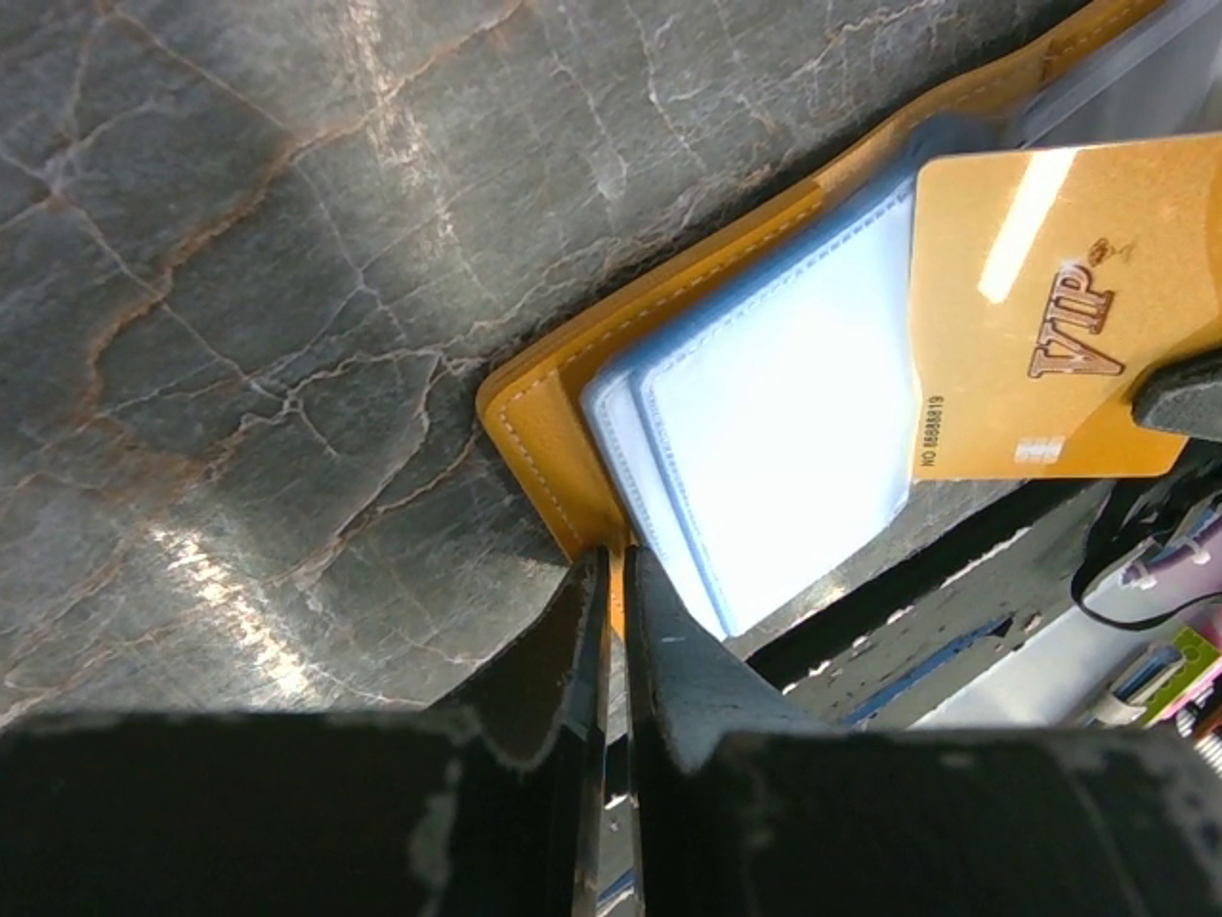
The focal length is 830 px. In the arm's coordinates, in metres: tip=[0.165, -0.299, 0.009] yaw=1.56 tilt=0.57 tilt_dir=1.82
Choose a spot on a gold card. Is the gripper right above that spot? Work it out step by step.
Gold card: at (1104, 256)
Spot straight below the gripper: (601, 547)
Error right in the picture ≈ 0.071 m
Error up in the picture ≈ 0.053 m
Picture right, in the arm's axes = (cos(yaw), sin(yaw)) = (cos(1.56), sin(1.56)) = (0.011, 1.000)
Picture up, in the arm's axes = (-sin(yaw), cos(yaw)) = (-1.000, 0.011)
Move = error right × picture right + error up × picture up = 0.071 × (0.011, 1.000) + 0.053 × (-1.000, 0.011) = (-0.052, 0.072) m
Target = tip + move = (0.165, -0.299) + (-0.052, 0.072) = (0.113, -0.227) m
Distance to move = √((-0.052)² + 0.072²) = 0.089 m
Lined up (within 0.02 m)? 0.089 ≥ 0.02, so no
